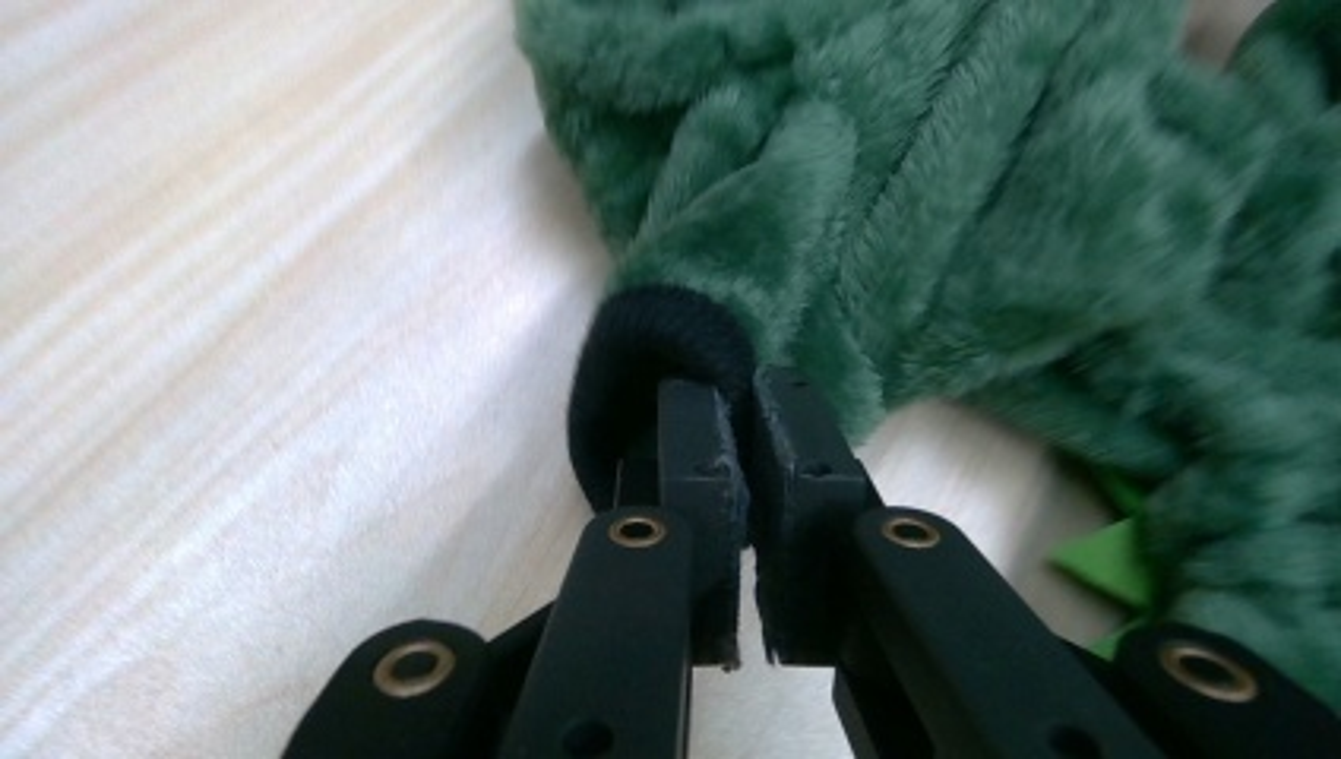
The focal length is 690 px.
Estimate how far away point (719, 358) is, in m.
0.094
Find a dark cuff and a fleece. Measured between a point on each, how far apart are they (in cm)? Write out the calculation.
Dark cuff: pixel (662, 333), depth ~ 9.3 cm
Fleece: pixel (937, 197), depth ~ 10.9 cm
Gap across the image ~ 4.9 cm
Depth gap = 10.9 - 9.3 = 1.6 cm
Total distance = sqrt(gap across the image**2 + depth gap**2) = sqrt(4.9**2 + 1.6**2) = 5.2 cm
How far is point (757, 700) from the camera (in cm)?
11.9
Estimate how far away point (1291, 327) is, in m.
0.130
